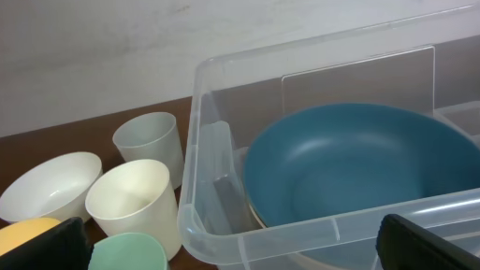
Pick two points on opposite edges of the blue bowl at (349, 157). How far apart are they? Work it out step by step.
Real size ~ 19.9 cm
Edges: (243, 176), (462, 135)
Size in the image = sqrt((462 - 243)**2 + (176 - 135)**2) = 223 px
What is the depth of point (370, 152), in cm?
32.4
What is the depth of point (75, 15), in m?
0.55
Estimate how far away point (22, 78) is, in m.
0.60
